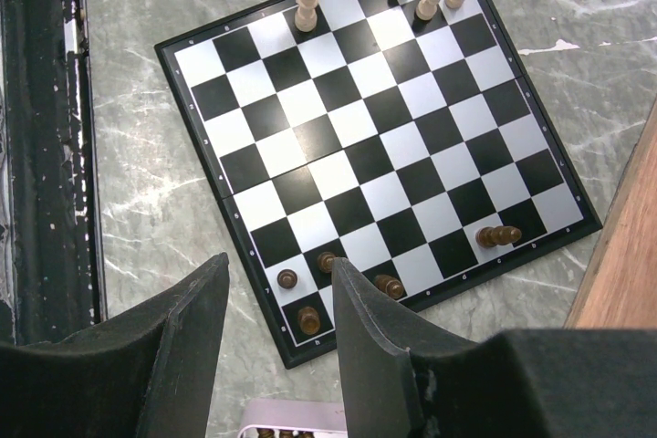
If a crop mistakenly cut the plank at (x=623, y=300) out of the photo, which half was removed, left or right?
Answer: Right
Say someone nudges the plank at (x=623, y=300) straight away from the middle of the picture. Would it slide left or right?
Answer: Right
